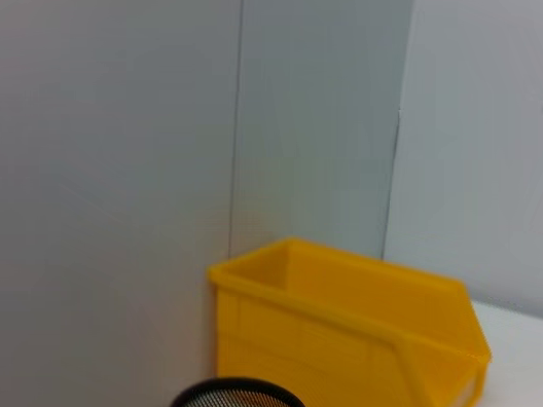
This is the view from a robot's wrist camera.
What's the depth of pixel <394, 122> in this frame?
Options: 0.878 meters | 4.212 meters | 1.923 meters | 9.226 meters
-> 0.878 meters
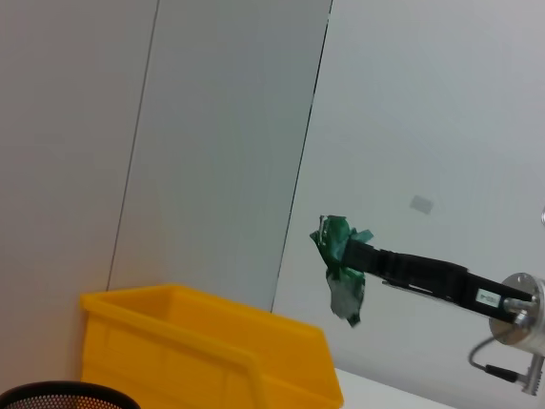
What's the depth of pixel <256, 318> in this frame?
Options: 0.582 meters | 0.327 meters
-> 0.582 meters
